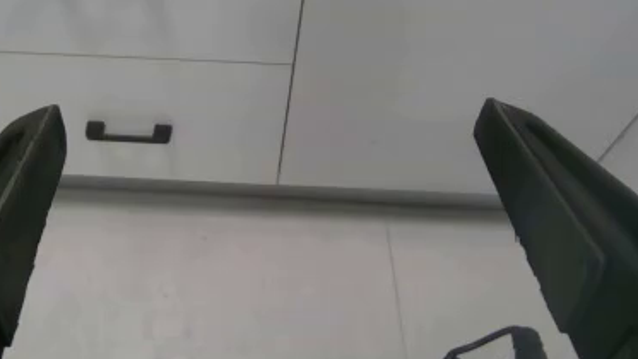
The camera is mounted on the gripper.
### which is nearer, the surface at (x=351, y=262) or the surface at (x=146, y=347)
[a] the surface at (x=146, y=347) [b] the surface at (x=351, y=262)
[a] the surface at (x=146, y=347)

### Please report the distance between the lens and the tiled floor at (x=200, y=296).
[a] 76.7 cm [b] 35.0 cm
[a] 76.7 cm

### what is distance of the surface at (x=402, y=277) to the camera
[a] 24.9 cm [b] 45.6 cm [c] 83.8 cm
[c] 83.8 cm

